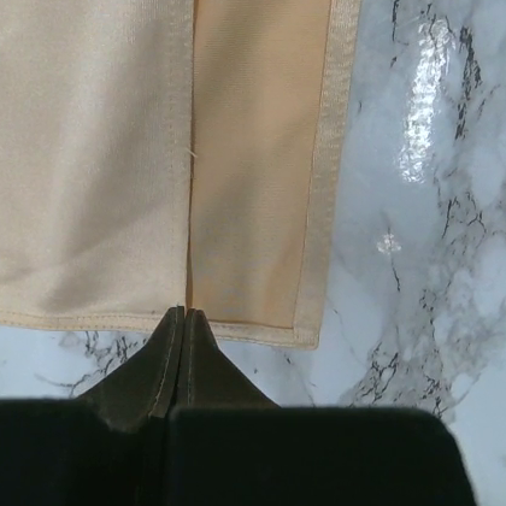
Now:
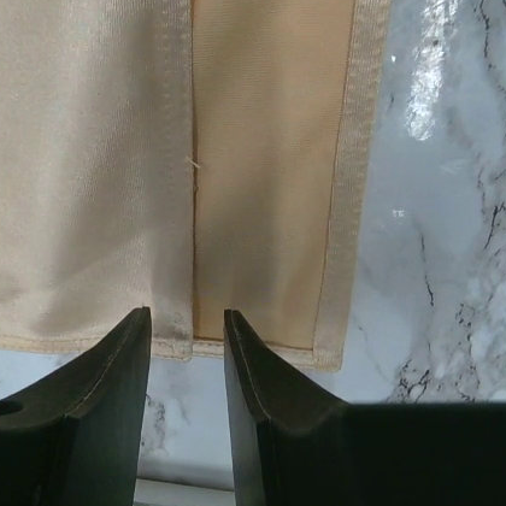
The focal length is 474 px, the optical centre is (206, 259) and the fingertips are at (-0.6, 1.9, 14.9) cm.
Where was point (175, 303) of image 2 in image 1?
[171, 283]
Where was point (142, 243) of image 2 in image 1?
[144, 226]
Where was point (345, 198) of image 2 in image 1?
[321, 189]
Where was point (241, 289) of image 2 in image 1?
[230, 271]
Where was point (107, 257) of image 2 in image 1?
[113, 238]
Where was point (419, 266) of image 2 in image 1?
[387, 254]
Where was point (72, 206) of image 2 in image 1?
[85, 190]
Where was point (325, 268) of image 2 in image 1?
[304, 252]
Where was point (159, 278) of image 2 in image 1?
[158, 259]
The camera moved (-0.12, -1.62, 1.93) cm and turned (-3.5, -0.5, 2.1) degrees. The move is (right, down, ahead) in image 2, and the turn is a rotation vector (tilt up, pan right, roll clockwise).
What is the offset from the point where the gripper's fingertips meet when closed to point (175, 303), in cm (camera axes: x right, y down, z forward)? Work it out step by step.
Match in image 1: (171, 283)
Lens distortion: small
Corrected for the turn = (171, 283) rotated by (3.5, 0.5, -2.1) degrees = (176, 255)
Parallax in y = 255 - 303 = -48 px
Pixels from centre = 255 - 259 = -4 px
Depth = (focal length * move down - pixels from centre * move ahead) / parallax = (474 * (-1.62) - (-4) * 1.93) / (-48) = (-767.88 - (-7.72)) / (-48) = -760.16 / (-48) = 15.8 cm
Right of the camera = (x - centre x) * depth / focal length = (175 - 206) * 15.8 / 474 = -1.0 cm
Down from the camera = (y - centre y) * depth / focal length = (303 - 259) * 15.8 / 474 = 1.5 cm
Offset = (right, down, depth) - fingertips = (-1.0, 1.5, 15.8) - (-0.6, 1.9, 14.9) = (-0.4, -0.4, 0.9) cm
Between the fingers? maybe
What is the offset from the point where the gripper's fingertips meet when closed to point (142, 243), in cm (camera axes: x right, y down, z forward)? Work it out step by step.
Match in image 1: (144, 226)
Lens distortion: small
Corrected for the turn = (144, 226) rotated by (3.5, 0.5, -2.1) degrees = (146, 199)
Parallax in y = 199 - 243 = -44 px
Pixels from centre = 199 - 259 = -60 px
Depth = (focal length * move down - pixels from centre * move ahead) / parallax = (474 * (-1.62) - (-60) * 1.93) / (-44) = (-767.88 - (-115.8)) / (-44) = -652.08 / (-44) = 14.8 cm
Right of the camera = (x - centre x) * depth / focal length = (142 - 206) * 14.8 / 474 = -2.0 cm
Down from the camera = (y - centre y) * depth / focal length = (243 - 259) * 14.8 / 474 = -0.5 cm
Offset = (right, down, depth) - fingertips = (-2.0, -0.5, 14.8) - (-0.6, 1.9, 14.9) = (-1.4, -2.4, -0.1) cm
Between the fingers? no
